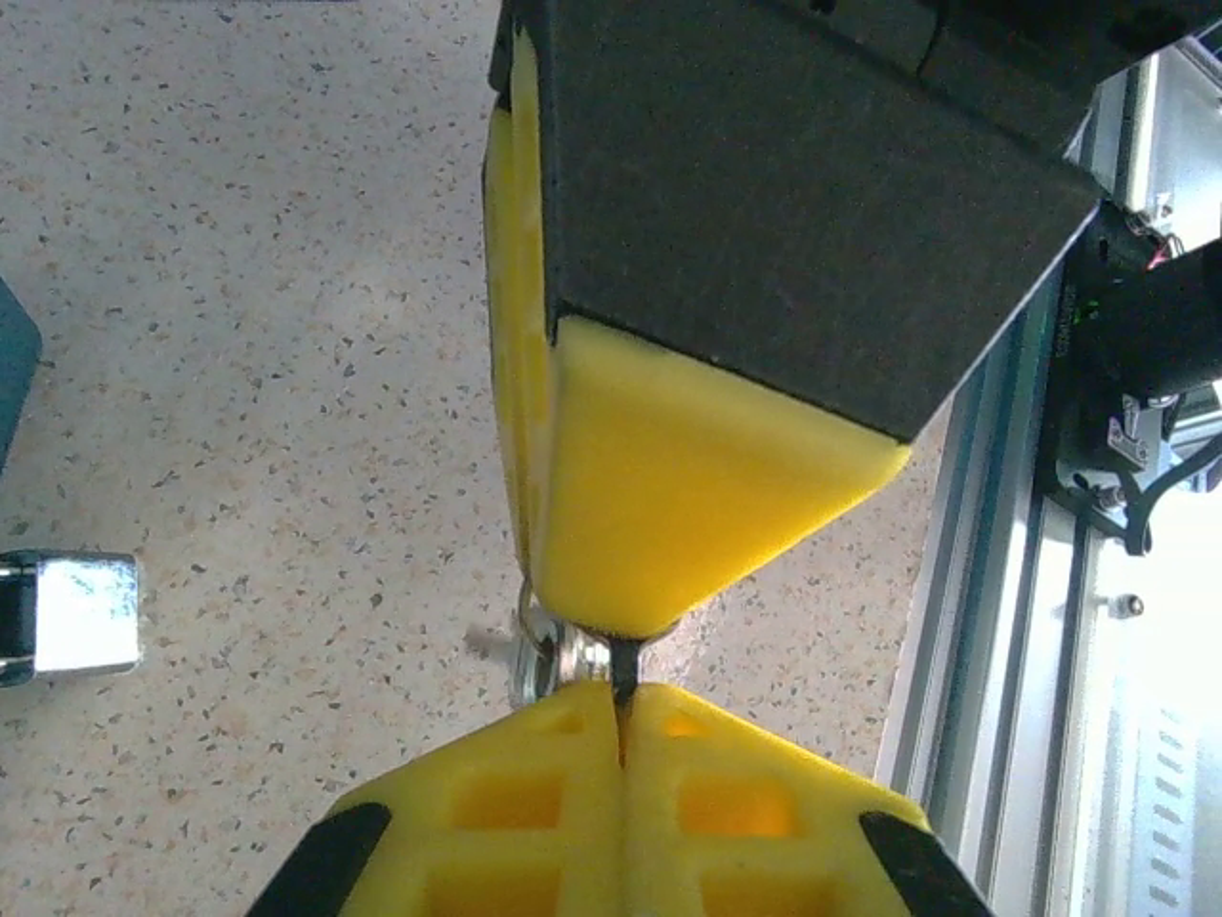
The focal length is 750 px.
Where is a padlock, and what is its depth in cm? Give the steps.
Location: (73, 614)
Endpoints: (70, 553), (70, 673)
Size in the image = 673 - 553 = 120 px
Actual size ≈ 2.7 cm
Depth = focal length · actual size / size in the image = 750 · 2.7 / 120 = 16.9 cm
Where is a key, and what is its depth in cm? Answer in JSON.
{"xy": [621, 665], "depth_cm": 9.0}
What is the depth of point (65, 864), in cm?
17.5
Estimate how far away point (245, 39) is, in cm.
24.5
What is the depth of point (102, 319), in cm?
20.7
